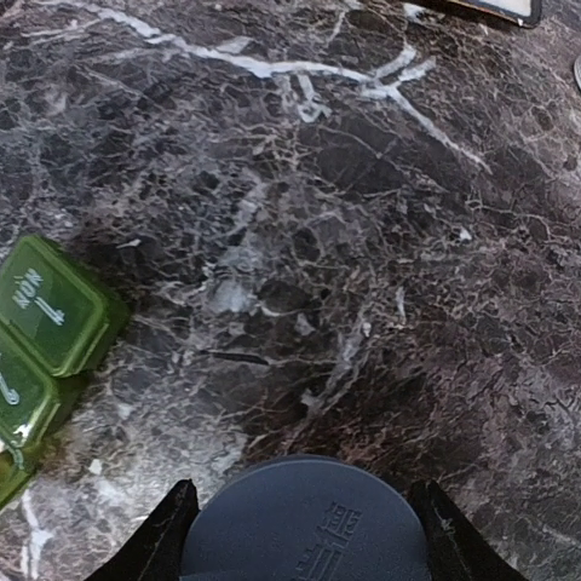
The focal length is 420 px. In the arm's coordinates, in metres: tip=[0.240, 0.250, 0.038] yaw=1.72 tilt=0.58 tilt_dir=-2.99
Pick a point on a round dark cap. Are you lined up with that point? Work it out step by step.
Round dark cap: at (304, 539)
Where the gripper would land: (304, 501)
Gap right in the image ≈ 0.001 m
Gap up in the image ≈ -0.002 m
Image right, in the arm's axes = (cos(yaw), sin(yaw)) = (cos(1.72), sin(1.72)) = (-0.149, 0.989)
Image up, in the arm's axes = (-sin(yaw), cos(yaw)) = (-0.989, -0.149)
Move = gap right × image right + gap up × image up = 0.001 × (-0.149, 0.989) + (-0.002) × (-0.989, -0.149) = (0.002, 0.001) m
New position = tip + move = (0.240, 0.250) + (0.002, 0.001) = (0.242, 0.251) m
Length of the move = √(0.002² + 0.001²) = 0.002 m
Lined up (within 0.02 m)? 0.002 < 0.02, so yes
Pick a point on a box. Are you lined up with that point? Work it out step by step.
Box: at (18, 351)
Where the gripper would land: (304, 501)
Gap right in the image ≈ -0.084 m
Gap up in the image ≈ 0.035 m
Image right, in the arm's axes = (cos(yaw), sin(yaw)) = (cos(1.72), sin(1.72)) = (-0.149, 0.989)
Image up, in the arm's axes = (-sin(yaw), cos(yaw)) = (-0.989, -0.149)
Move = gap right × image right + gap up × image up = -0.084 × (-0.149, 0.989) + 0.035 × (-0.989, -0.149) = (-0.022, -0.088) m
New position = tip + move = (0.240, 0.250) + (-0.022, -0.088) = (0.218, 0.162) m
Length of the move = √((-0.022)² + (-0.088)²) = 0.091 m
Lined up (within 0.02 m)? 0.091 ≥ 0.02, so no
